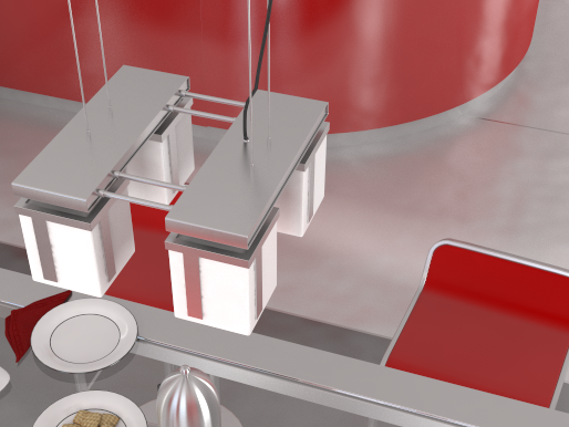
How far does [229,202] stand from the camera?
3.70 feet

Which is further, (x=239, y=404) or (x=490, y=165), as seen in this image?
(x=490, y=165)

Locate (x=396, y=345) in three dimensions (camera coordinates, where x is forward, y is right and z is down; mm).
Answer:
(2325, 266, 314)

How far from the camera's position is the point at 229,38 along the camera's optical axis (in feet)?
13.0

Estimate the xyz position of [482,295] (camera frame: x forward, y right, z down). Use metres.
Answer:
(2.44, 0.49, 0.20)

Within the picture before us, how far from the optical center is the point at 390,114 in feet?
13.9

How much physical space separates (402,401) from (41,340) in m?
0.73

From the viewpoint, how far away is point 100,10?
13.4ft

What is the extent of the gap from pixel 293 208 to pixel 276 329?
2155 millimetres

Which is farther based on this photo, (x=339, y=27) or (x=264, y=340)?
(x=339, y=27)

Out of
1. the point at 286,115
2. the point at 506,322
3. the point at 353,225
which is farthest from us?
the point at 353,225

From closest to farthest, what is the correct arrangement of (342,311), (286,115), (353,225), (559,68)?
1. (286,115)
2. (342,311)
3. (353,225)
4. (559,68)

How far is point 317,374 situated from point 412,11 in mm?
2384

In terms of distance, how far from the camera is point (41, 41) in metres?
4.30

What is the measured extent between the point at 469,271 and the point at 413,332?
0.73ft

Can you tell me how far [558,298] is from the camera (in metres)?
2.38

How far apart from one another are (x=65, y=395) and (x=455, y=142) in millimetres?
2832

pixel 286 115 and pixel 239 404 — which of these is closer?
pixel 286 115

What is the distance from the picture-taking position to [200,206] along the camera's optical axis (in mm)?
1123

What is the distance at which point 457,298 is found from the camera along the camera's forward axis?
2.45 m

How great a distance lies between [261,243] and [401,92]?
3.14m

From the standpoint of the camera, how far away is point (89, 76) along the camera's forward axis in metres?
4.33

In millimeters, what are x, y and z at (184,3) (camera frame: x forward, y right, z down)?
(3944, -400, -834)
